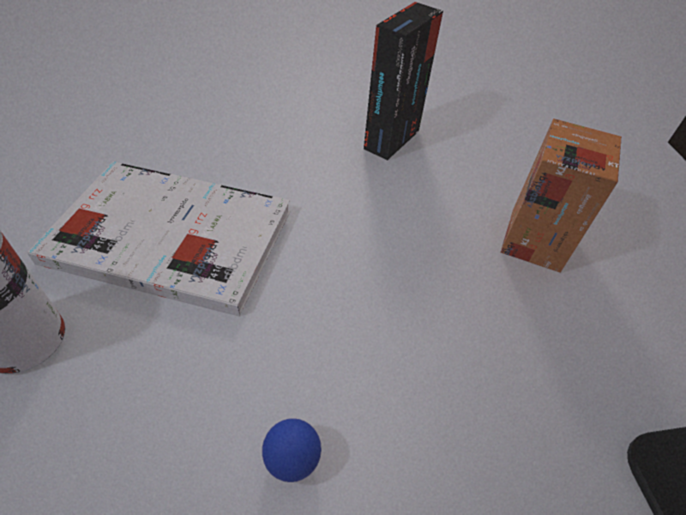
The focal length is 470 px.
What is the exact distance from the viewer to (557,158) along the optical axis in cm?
41.7

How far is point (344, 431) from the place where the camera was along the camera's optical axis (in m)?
0.374

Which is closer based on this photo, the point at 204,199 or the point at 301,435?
the point at 301,435

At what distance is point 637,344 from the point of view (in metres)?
0.442

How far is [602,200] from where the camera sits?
0.418 m

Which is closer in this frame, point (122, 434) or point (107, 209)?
point (122, 434)

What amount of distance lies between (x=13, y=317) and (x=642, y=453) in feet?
1.598

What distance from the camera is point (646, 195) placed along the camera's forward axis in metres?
0.585

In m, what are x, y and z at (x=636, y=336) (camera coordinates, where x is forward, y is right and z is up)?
(0.448, 0.278, -0.074)

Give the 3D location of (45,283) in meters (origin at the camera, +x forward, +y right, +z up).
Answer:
(0.452, -0.284, -0.025)

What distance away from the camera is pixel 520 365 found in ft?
1.381

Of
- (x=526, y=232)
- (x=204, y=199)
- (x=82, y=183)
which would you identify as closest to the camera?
(x=526, y=232)

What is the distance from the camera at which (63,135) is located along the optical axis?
1.977 ft

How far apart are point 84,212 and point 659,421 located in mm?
570

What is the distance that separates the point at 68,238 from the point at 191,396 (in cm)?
21.3

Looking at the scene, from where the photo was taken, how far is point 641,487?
354 millimetres

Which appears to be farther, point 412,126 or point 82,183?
point 412,126

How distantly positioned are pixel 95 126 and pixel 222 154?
17.8 cm

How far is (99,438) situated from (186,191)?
263 mm

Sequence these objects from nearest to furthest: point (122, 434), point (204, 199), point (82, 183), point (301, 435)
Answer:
point (301, 435), point (122, 434), point (204, 199), point (82, 183)

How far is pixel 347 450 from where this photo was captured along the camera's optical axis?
0.365 metres

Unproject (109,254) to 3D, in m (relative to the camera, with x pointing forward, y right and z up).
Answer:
(0.456, -0.225, 0.003)

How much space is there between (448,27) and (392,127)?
43.0cm
